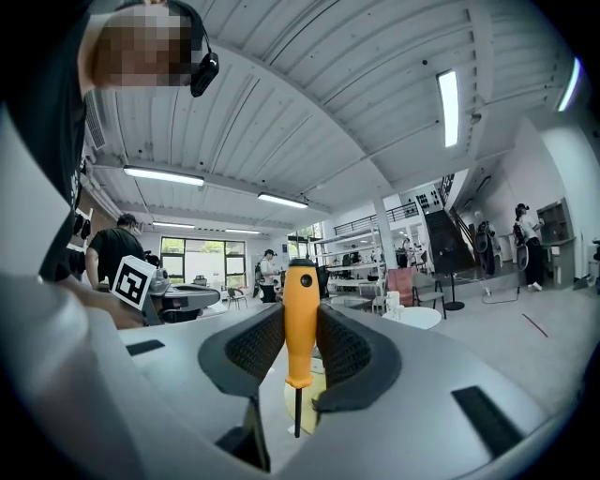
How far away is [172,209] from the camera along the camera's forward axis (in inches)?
126.83

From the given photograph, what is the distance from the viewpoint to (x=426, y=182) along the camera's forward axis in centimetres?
254.7

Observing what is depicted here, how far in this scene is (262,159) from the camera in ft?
7.068

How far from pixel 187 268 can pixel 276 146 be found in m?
5.544

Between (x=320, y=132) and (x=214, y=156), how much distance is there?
5.407 feet

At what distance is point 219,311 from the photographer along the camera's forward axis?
1.334 m

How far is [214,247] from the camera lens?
522.5 centimetres

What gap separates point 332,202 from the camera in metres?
4.096

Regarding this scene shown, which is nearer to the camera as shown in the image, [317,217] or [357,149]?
[357,149]

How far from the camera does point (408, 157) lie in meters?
2.144

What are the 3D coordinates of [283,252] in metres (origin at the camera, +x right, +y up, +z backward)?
(-0.691, -0.657, -5.723)

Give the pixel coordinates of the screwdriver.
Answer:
(301, 319)

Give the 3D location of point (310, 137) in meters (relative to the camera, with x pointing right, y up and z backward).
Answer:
(0.145, 1.416, -1.793)

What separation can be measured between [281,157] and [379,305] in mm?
3520

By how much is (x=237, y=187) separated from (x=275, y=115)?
154.3 centimetres

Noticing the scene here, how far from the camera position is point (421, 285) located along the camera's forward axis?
197.3cm

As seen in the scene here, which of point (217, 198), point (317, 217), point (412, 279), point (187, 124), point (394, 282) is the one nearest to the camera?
point (187, 124)

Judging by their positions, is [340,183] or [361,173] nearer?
[361,173]
